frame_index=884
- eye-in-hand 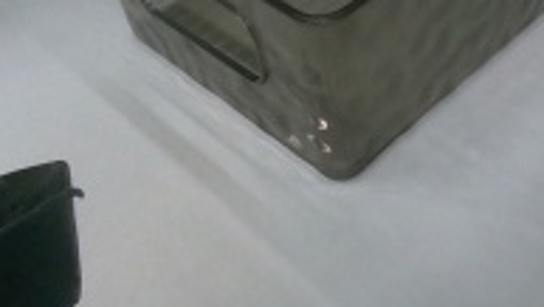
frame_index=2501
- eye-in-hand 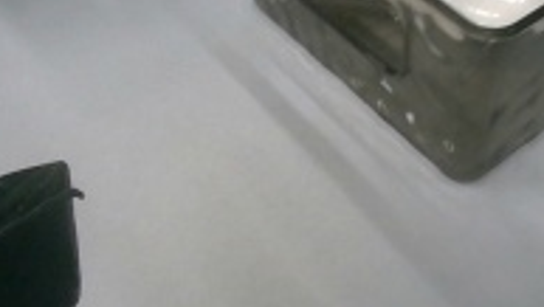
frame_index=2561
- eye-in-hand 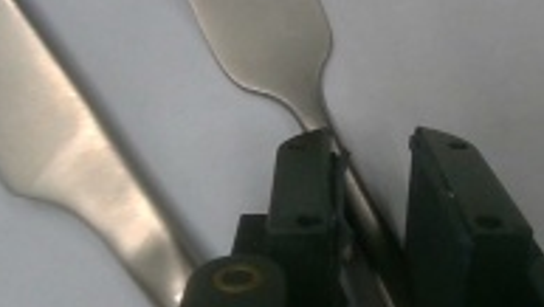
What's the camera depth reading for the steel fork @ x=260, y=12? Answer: 12.4 centimeters
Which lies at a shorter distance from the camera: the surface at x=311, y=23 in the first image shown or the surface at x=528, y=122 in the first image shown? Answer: The surface at x=311, y=23 in the first image shown
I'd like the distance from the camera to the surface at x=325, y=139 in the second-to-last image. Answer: 24.7 centimeters
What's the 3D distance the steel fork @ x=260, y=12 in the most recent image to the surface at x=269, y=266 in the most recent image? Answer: 6.8 centimeters
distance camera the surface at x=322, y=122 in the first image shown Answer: 20.7 centimeters
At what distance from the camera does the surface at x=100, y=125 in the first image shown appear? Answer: 27.0 centimeters
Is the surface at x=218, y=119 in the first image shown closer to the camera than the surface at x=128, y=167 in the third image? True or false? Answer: False
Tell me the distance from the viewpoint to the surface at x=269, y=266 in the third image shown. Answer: 7.0 centimeters
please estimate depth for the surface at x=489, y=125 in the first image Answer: 23.4 centimeters
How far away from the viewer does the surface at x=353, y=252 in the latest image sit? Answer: 9.4 centimeters
